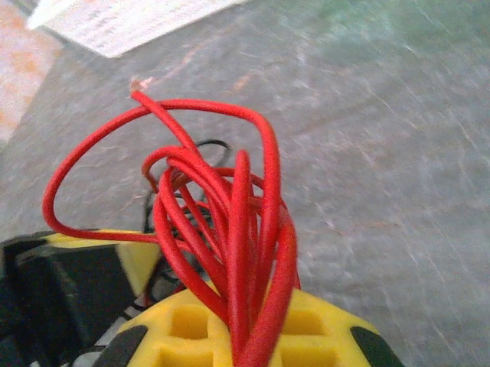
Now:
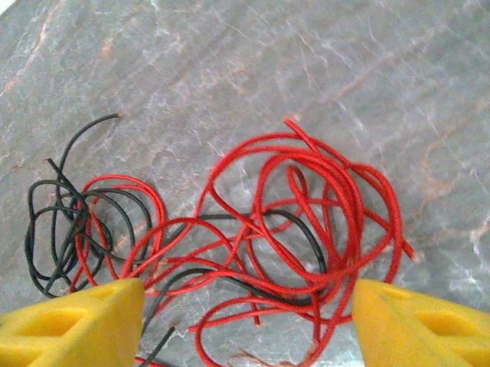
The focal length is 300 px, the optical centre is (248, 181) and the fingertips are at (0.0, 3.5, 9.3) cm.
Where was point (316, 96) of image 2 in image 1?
[468, 197]
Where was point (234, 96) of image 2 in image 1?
[362, 167]
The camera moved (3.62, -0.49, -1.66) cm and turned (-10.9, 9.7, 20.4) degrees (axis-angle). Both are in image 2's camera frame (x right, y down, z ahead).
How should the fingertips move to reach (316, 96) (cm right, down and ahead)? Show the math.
In image 1: (468, 197)
Lens distortion: small
Without the rotation = (468, 197) rotated by (10.9, -9.7, -20.4) degrees = (387, 78)
Shift in x = 387 − 316 = 71 px
Pixels from centre = 387 − 248 = 139 px
Depth = (focal length × move right − pixels from centre × move ahead) / shift = (300 × 3.62 − 139 × (-1.66)) / 71 = (1086 − (-230.74)) / 71 = 1316.74 / 71 = 18.5 cm
Right of the camera = (x − centre x) × depth / focal length = (316 − 248) × 18.5 / 300 = 4.2 cm
Down from the camera = (y − centre y) × depth / focal length = (96 − 181) × 18.5 / 300 = -5.2 cm
Offset = (right, down, depth) − fingertips = (4.2, -5.2, 18.5) − (0.0, 3.5, 9.3) = (4.2, -8.7, 9.2) cm
Between the fingers? no
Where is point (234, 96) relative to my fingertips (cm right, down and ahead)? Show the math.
In image 1: (362, 167)
Lens distortion: small
Without the rotation = (362, 167) rotated by (10.9, -9.7, -20.4) degrees = (289, 81)
Shift in x = 289 − 234 = 55 px
Pixels from centre = 289 − 248 = 41 px
Depth = (focal length × move right − pixels from centre × move ahead) / shift = (300 × 3.62 − 41 × (-1.66)) / 55 = (1086 − (-68.06)) / 55 = 1154.06 / 55 = 21.0 cm
Right of the camera = (x − centre x) × depth / focal length = (234 − 248) × 21.0 / 300 = -1.0 cm
Down from the camera = (y − centre y) × depth / focal length = (96 − 181) × 21.0 / 300 = -6.0 cm
Offset = (right, down, depth) − fingertips = (-1.0, -6.0, 21.0) − (0.0, 3.5, 9.3) = (-1.0, -9.5, 11.7) cm
Between the fingers? no
